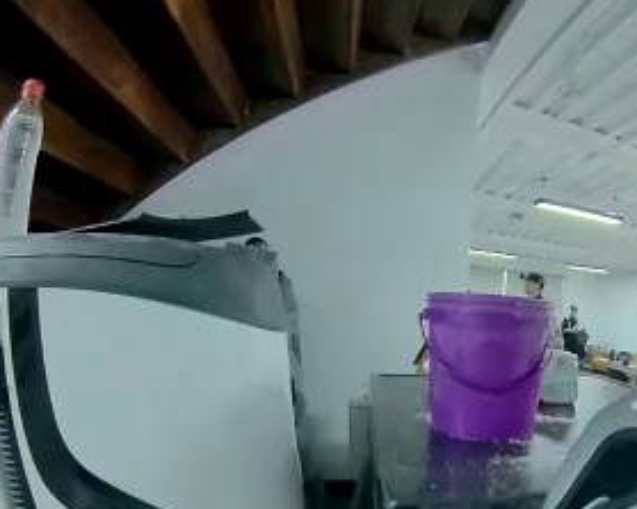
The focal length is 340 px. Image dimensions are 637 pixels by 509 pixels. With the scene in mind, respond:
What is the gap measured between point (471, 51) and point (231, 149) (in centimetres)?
131.0

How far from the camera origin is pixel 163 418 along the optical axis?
0.358 meters

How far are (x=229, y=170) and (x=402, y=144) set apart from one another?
2.617 ft

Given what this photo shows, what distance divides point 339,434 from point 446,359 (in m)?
1.481

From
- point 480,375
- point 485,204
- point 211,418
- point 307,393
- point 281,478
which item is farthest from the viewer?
point 485,204

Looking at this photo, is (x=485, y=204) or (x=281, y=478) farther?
(x=485, y=204)

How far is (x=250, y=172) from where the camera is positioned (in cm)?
169.3

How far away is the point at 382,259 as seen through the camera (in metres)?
1.669

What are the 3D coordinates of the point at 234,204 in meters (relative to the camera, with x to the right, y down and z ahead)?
(-0.375, -0.224, 1.686)

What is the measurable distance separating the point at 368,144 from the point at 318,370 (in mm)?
1090

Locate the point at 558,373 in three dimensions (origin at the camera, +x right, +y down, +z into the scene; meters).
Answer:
(0.362, 0.174, 0.423)

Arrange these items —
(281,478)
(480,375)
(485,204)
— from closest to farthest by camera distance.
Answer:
(480,375), (281,478), (485,204)

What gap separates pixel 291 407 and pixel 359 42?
5.510 ft

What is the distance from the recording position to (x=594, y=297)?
14.405 feet

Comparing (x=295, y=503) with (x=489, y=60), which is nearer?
(x=295, y=503)

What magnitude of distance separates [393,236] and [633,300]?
4.868m

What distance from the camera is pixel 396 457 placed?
0.280m

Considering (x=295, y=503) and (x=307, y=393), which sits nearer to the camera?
(x=295, y=503)

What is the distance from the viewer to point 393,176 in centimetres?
169.8

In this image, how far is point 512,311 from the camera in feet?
0.994

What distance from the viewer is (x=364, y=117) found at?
1.708 meters

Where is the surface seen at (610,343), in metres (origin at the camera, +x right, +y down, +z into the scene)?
(4.362, 1.173, 3.863)

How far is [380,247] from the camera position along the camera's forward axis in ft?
5.489
